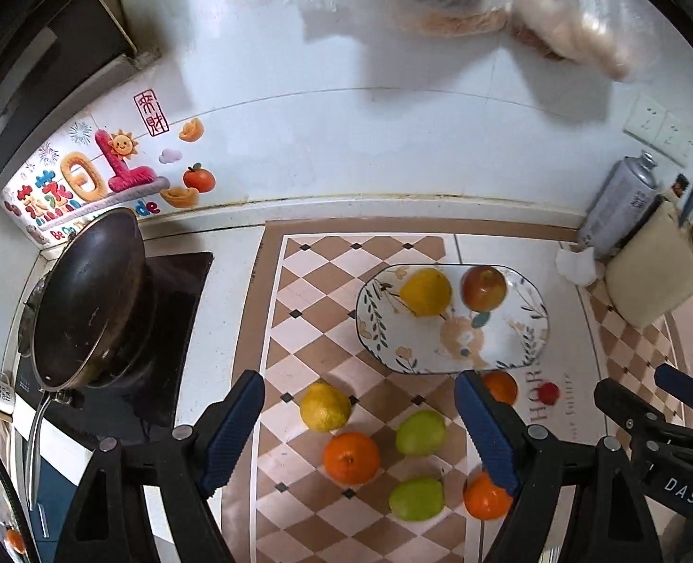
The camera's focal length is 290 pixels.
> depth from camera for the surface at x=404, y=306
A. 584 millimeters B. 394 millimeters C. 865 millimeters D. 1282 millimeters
B.
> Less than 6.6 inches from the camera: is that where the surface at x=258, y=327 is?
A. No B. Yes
A.
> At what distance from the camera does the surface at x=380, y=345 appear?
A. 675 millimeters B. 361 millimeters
B.
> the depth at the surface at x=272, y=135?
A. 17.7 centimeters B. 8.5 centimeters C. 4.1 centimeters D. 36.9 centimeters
D.
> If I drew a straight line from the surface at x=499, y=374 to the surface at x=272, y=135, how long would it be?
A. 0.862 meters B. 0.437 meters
B.
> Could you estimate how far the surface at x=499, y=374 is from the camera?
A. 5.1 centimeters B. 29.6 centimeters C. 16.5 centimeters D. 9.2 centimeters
B.
